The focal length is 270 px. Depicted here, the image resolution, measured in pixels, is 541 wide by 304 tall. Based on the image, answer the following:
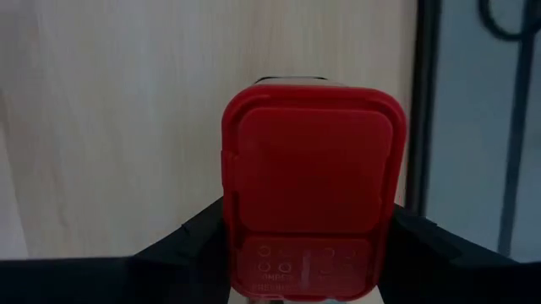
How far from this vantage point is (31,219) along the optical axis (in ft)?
1.043

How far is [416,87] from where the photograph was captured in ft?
1.114

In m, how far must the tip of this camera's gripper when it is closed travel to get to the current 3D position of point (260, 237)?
0.035

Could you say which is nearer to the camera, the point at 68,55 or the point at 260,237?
the point at 260,237

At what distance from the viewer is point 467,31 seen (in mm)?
333

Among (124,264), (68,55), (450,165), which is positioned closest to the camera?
(124,264)

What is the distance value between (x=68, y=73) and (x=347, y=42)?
0.315 metres

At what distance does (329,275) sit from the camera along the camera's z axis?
3.20 inches

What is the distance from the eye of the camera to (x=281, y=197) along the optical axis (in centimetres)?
7.4

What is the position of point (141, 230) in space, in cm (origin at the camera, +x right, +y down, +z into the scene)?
(-16.2, 9.5, 33.4)

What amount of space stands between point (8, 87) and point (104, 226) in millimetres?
183

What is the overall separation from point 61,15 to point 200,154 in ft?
0.670

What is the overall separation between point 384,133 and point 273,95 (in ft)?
0.097

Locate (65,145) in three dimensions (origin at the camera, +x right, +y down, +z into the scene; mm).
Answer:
(-236, -9, 307)

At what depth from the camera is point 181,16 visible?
29.7 cm

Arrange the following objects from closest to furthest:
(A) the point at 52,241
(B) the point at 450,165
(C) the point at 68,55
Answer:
1. (C) the point at 68,55
2. (A) the point at 52,241
3. (B) the point at 450,165

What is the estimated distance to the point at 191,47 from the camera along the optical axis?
0.995 feet

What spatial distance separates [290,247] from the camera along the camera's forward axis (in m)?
0.079

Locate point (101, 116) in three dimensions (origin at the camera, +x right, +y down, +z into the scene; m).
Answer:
(-0.193, -0.041, 0.306)

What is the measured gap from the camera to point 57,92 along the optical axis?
0.974ft

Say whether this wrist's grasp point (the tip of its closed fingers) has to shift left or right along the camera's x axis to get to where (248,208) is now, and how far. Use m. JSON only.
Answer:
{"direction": "left", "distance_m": 0.017}

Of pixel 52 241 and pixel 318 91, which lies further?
pixel 52 241

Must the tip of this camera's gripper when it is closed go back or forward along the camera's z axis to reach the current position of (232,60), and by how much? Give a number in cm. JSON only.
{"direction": "forward", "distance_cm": 20.1}

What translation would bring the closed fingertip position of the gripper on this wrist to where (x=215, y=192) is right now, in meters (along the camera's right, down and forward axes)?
(-0.080, 0.030, 0.226)

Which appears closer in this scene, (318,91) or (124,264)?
(124,264)

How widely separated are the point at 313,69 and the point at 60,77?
281 millimetres

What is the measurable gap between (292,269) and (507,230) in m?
0.461
